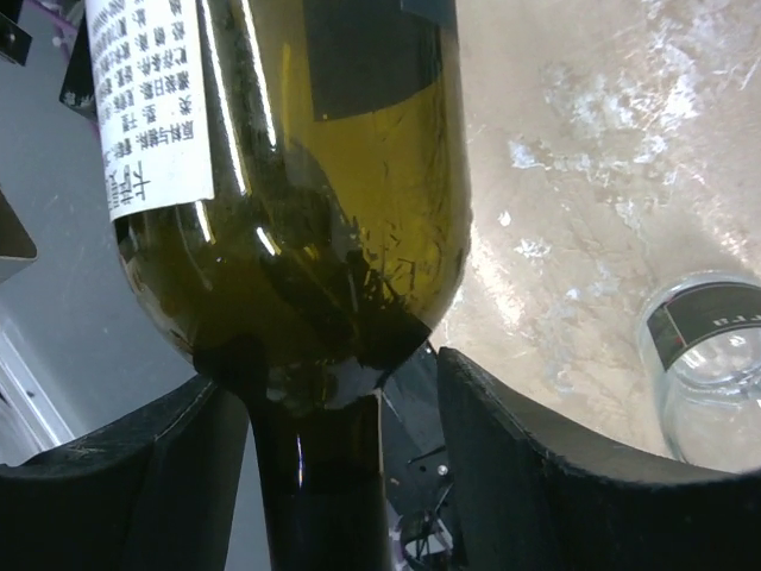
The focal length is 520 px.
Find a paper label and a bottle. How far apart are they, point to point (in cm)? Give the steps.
Paper label: pixel (144, 30), depth ≈ 9.2 cm
Bottle: pixel (284, 143), depth ≈ 9.2 cm
Gap in the image plane ≈ 3.2 cm
Depth gap = 9.2 - 9.2 = 0.0 cm
Total distance = sqrt(gap in the image plane^2 + depth gap^2) = sqrt(3.2^2 + 0.0^2) = 3.2 cm
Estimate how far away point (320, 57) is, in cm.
9.1
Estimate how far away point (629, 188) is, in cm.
35.9
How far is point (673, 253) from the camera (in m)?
0.361
